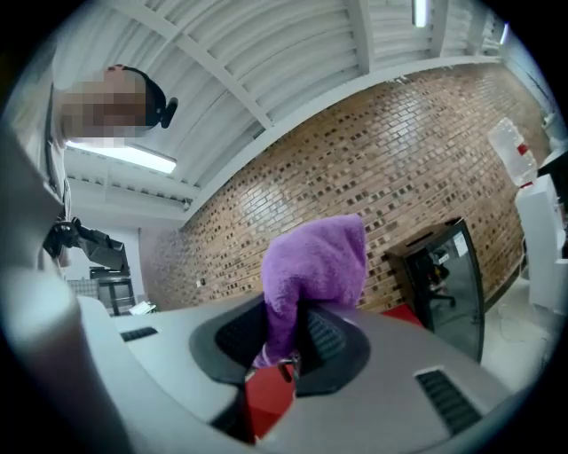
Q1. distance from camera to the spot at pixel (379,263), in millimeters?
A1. Around 828 millimeters.

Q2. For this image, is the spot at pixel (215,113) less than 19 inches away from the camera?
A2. No.

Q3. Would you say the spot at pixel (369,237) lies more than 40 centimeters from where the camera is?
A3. Yes.

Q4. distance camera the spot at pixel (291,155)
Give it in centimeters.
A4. Around 123.6 centimeters.

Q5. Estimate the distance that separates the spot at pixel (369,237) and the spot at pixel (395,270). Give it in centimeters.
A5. Around 31.4 centimeters.

